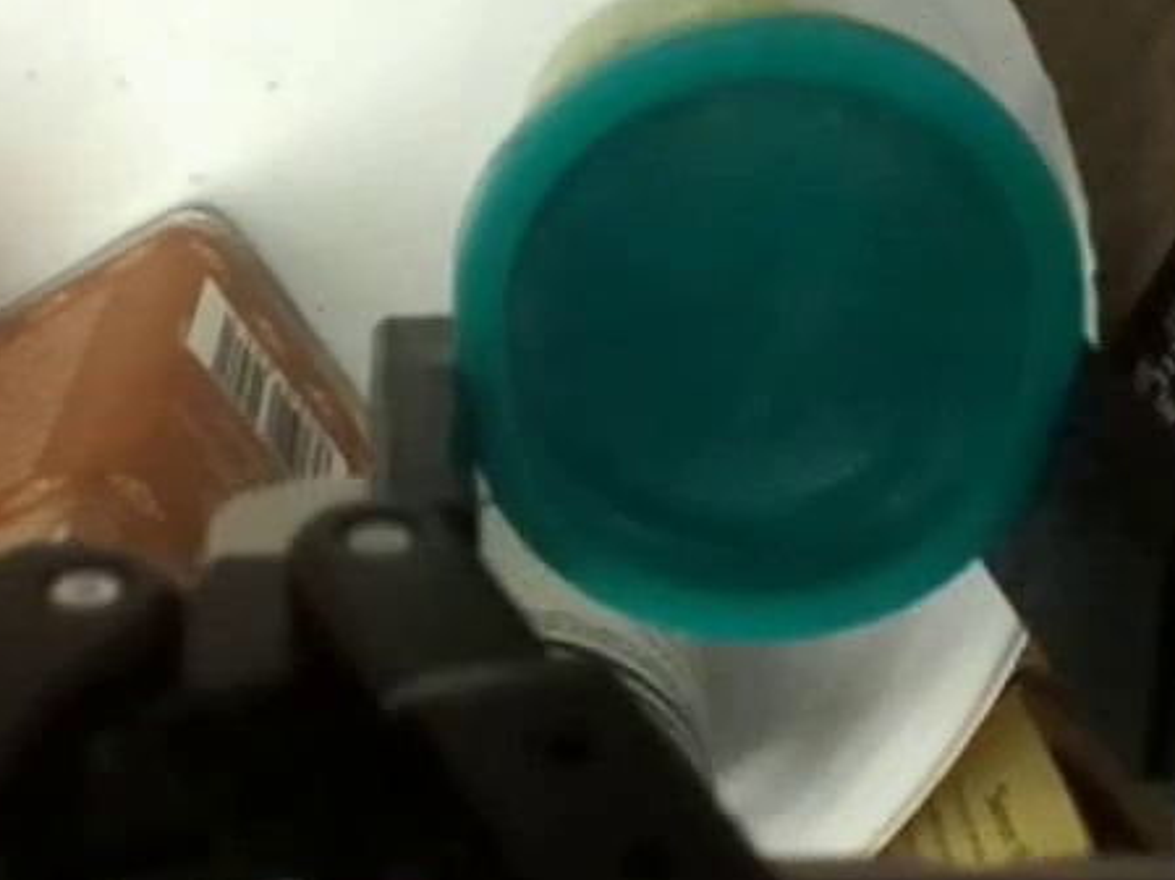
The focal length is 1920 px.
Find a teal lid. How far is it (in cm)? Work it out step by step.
Pixel: (765, 247)
Opposite edges: (456, 327), (1082, 327)
Size in pixels = 1082 - 456 = 626 px
Real size ≈ 5.0 cm
Distance = focal length × real size / size in pixels = 1920 × 5.0 / 626 = 15.3 cm
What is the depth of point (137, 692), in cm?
11.2
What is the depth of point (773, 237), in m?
0.155
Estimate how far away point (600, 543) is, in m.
0.160
